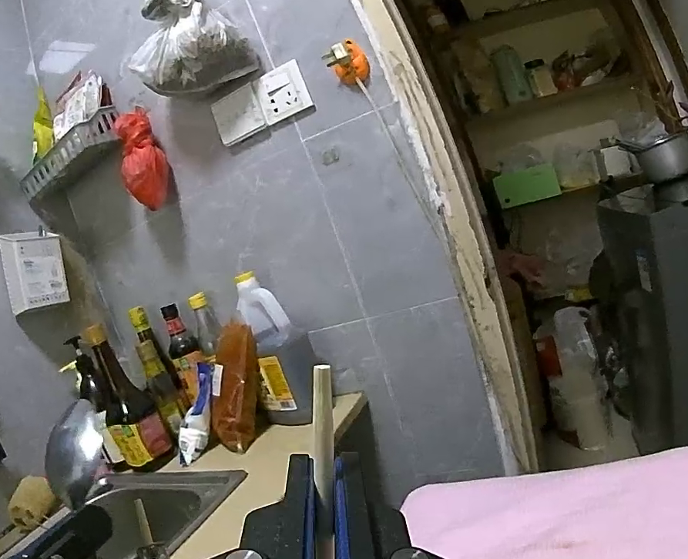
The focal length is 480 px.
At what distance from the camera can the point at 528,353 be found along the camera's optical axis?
149.8 centimetres

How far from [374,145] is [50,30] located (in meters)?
0.868

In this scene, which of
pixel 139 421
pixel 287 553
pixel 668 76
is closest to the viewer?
pixel 287 553

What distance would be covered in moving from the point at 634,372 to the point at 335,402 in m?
1.088

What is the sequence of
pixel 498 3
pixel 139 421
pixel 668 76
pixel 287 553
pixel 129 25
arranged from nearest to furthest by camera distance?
1. pixel 287 553
2. pixel 139 421
3. pixel 129 25
4. pixel 668 76
5. pixel 498 3

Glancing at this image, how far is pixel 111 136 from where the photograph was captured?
0.800 m

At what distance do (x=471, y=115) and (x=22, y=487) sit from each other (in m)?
1.895

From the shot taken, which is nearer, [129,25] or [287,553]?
[287,553]

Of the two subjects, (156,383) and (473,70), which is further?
(473,70)

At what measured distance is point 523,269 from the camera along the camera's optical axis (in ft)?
5.457

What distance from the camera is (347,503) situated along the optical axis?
9.7 centimetres

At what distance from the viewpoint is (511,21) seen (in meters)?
1.683

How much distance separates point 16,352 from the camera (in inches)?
29.54

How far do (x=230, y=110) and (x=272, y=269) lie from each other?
28.3cm

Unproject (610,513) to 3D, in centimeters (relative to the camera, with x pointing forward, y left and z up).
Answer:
(30.3, -21.9, -17.8)

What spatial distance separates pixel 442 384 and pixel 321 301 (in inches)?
9.39

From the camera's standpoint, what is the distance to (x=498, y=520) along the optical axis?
35.0 centimetres

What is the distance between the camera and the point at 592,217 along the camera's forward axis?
171.1 cm

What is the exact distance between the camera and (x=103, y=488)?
710 mm

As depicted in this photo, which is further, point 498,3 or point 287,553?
point 498,3

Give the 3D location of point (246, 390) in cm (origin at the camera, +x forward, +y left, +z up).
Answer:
(71.3, 15.1, -17.2)

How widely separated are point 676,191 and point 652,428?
2.223 ft

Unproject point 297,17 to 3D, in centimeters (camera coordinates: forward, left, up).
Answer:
(67.8, 6.6, 42.5)
